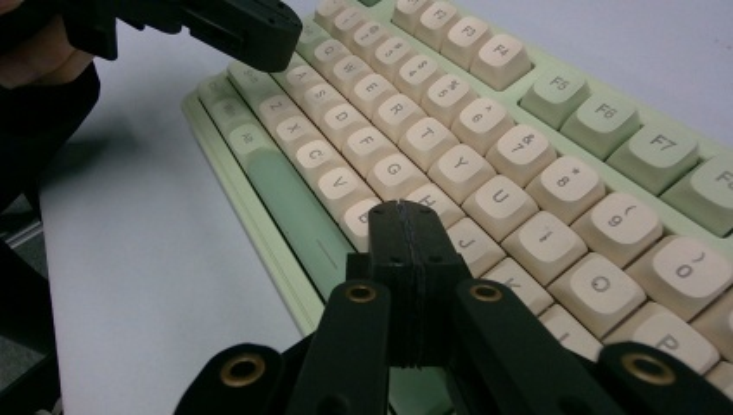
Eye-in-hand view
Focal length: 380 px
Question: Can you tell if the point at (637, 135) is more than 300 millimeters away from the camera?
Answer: no

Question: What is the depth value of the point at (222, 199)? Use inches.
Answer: Approximately 7.4 inches.

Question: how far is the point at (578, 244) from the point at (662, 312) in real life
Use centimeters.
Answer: Just about 2.5 centimeters.

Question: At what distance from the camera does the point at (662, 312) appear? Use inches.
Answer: The camera is 3.8 inches from the point at (662, 312).

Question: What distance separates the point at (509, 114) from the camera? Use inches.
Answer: Maybe 5.3 inches.

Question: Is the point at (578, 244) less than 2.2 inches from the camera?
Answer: no

